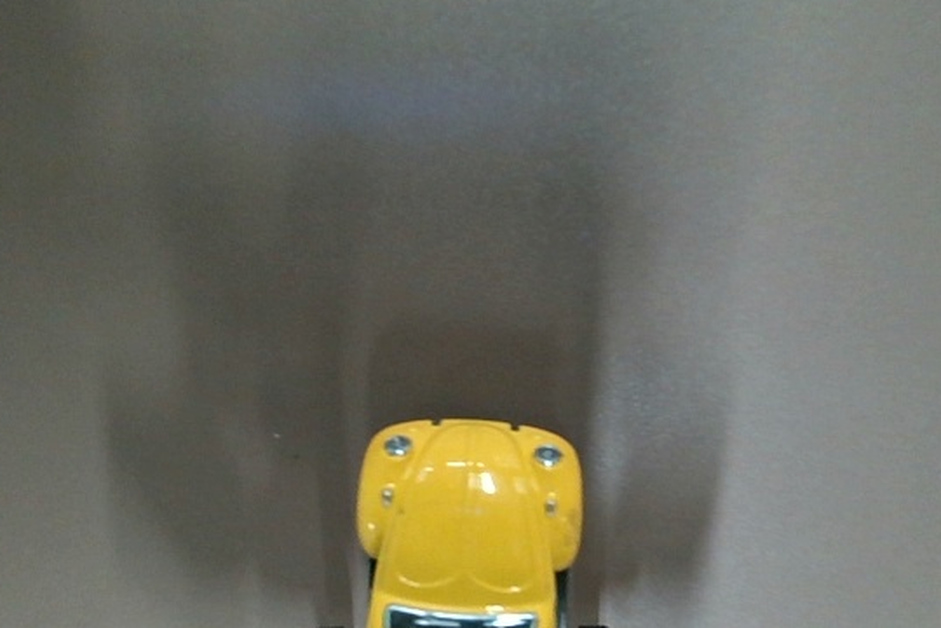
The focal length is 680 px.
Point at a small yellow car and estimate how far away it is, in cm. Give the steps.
Location: (466, 503)
Edge pixels: (368, 621), (557, 623)
Span in pixels = √((557 - 368)² + (623 - 621)²) = 189 px
Real span ≈ 3.4 cm
Distance = focal length · real span / span in pixels = 680 · 3.4 / 189 = 12.2 cm
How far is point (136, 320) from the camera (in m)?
0.14
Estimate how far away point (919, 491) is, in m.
0.15
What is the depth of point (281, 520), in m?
0.15
